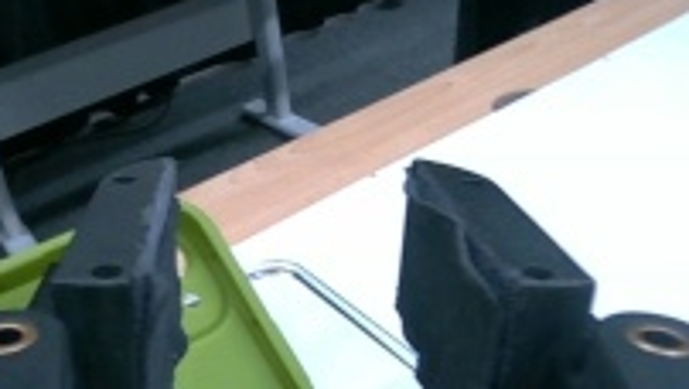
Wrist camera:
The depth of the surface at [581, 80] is 18.7 inches.
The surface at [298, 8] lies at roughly 91.6 inches from the camera.
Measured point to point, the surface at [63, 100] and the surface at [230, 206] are 51.4 inches apart.
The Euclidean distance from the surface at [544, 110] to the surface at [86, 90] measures 53.5 inches.
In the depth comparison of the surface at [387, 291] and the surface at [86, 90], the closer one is the surface at [387, 291].
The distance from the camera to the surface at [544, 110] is 17.6 inches.
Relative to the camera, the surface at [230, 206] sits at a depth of 16.2 inches.
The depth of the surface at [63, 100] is 62.0 inches.
